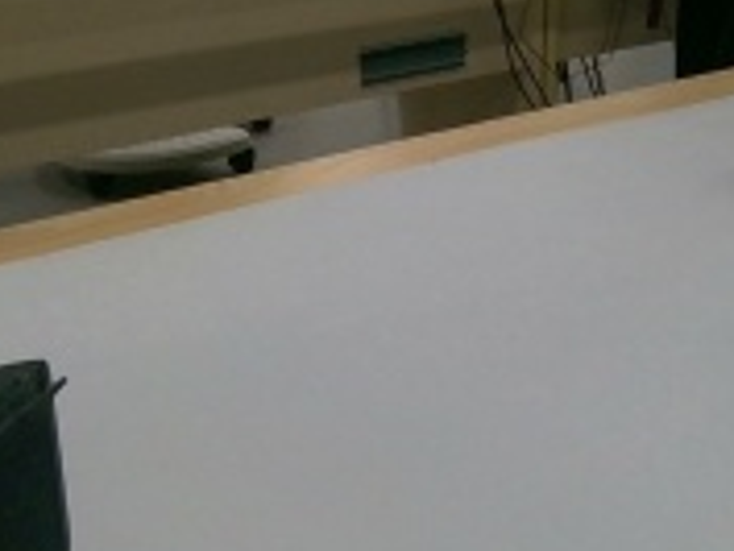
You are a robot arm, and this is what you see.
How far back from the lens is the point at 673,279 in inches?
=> 13.9
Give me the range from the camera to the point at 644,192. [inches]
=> 16.9
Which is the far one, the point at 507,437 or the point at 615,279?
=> point at 615,279
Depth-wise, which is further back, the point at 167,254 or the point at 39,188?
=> point at 39,188
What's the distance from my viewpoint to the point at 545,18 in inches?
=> 64.9
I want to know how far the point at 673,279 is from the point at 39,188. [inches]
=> 75.7
